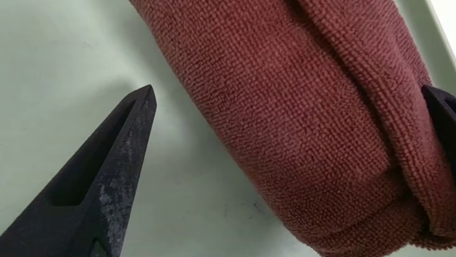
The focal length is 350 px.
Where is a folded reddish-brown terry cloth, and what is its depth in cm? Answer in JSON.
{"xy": [292, 89], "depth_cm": 10.3}
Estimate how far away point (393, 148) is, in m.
0.102
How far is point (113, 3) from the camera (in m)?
0.144
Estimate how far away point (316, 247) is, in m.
0.117
